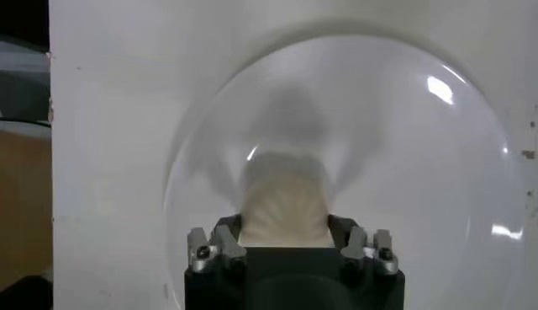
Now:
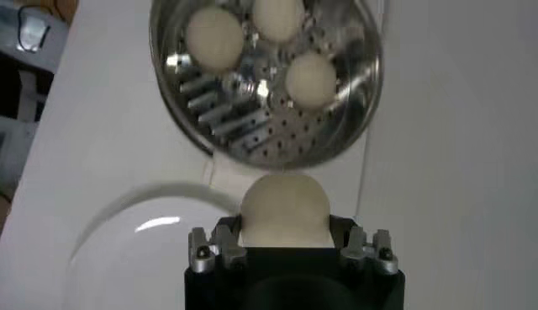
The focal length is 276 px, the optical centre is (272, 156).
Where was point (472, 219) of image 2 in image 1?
out of view
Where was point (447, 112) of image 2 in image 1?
out of view
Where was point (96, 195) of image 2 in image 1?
[180, 68]
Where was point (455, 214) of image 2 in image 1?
out of view
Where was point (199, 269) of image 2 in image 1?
on the gripper
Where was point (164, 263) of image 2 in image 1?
[323, 178]
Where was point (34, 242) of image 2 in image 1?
[105, 164]
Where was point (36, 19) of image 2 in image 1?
out of view
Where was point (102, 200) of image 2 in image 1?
[192, 77]
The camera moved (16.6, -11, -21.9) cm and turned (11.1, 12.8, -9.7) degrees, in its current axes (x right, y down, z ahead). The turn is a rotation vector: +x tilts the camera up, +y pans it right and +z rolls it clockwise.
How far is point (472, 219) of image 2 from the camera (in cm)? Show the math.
Same point in image 1: out of view, so can't triangulate
Depth ≈ 66.9 cm
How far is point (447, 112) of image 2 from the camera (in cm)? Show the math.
Same point in image 1: out of view, so can't triangulate
Depth ≈ 68.1 cm
